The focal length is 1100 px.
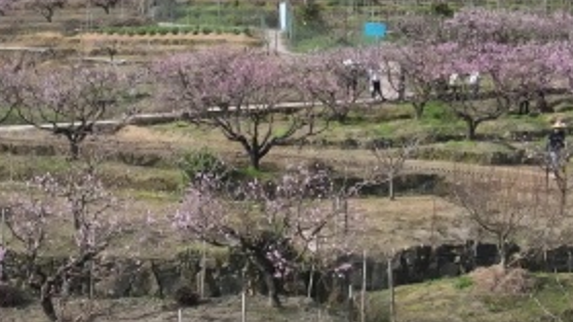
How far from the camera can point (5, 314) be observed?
1654cm

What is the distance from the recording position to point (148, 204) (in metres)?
22.7

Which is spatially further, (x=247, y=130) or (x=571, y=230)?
(x=247, y=130)

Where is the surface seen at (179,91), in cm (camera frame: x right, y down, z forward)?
(-311, -203, 3182)

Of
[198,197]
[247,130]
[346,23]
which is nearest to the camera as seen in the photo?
[198,197]

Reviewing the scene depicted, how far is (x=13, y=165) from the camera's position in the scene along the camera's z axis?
86.2ft

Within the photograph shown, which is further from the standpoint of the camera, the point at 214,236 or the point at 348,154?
the point at 348,154

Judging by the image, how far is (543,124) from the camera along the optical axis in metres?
31.1

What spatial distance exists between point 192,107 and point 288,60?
24.9 feet

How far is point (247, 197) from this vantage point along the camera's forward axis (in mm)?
21909

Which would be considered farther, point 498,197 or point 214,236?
point 498,197

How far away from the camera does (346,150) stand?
1101 inches

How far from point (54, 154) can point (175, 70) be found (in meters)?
5.68

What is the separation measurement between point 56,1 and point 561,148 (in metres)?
37.6

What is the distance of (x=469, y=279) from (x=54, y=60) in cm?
2793

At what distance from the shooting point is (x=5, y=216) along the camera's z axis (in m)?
18.9

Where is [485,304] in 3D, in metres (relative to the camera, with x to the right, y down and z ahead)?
(3.11, 2.25, 17.40)

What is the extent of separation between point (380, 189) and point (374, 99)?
34.2ft

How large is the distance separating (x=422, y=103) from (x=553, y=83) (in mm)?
4984

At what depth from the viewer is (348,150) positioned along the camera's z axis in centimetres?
2795

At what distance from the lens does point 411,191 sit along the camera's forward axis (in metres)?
24.6

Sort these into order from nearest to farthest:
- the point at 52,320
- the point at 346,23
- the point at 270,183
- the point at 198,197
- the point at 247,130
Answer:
the point at 52,320, the point at 198,197, the point at 270,183, the point at 247,130, the point at 346,23

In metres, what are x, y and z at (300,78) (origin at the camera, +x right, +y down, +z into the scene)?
(0.41, -2.41, 32.43)
